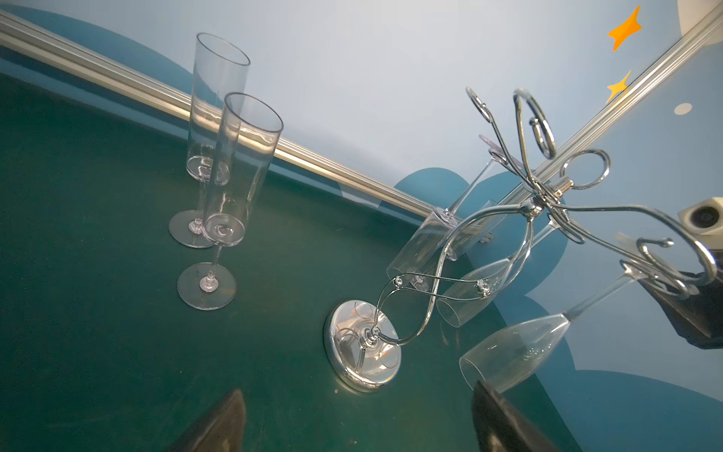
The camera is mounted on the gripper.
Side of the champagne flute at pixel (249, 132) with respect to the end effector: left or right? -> Left
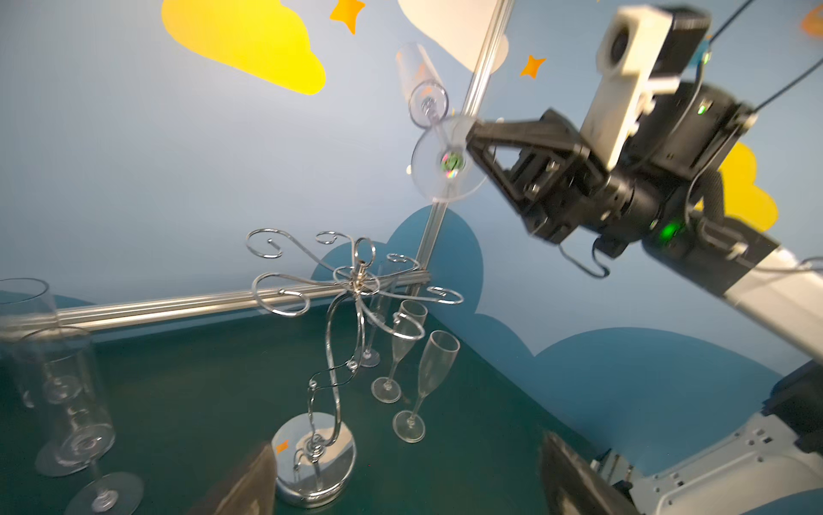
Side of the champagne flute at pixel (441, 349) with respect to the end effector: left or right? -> Right
